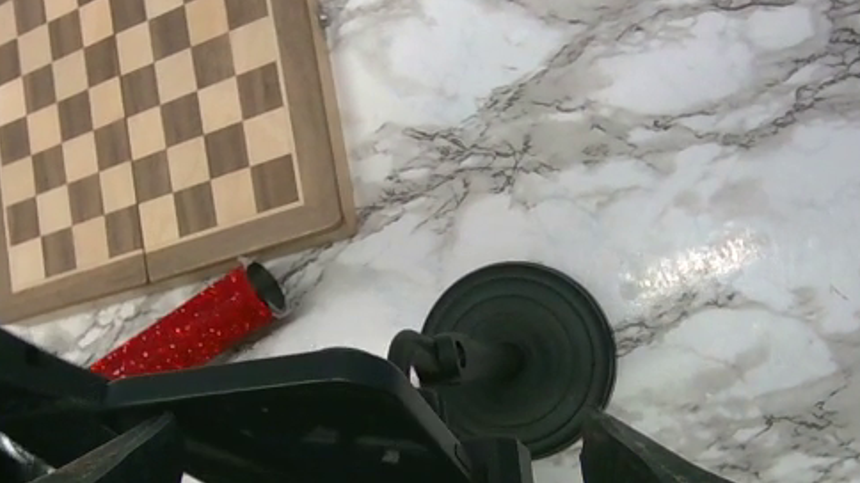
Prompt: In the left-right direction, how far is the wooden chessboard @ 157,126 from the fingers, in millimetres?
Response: Roughly 159 millimetres to the left for the wooden chessboard @ 157,126.

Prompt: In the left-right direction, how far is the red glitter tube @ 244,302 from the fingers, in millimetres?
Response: Roughly 91 millimetres to the left for the red glitter tube @ 244,302.

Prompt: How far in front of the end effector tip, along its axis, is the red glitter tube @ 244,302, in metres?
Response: It's 0.21 metres.

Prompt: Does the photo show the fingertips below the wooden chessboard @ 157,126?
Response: Yes.

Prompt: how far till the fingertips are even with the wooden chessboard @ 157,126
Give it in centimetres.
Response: 33 centimetres along the approach axis.

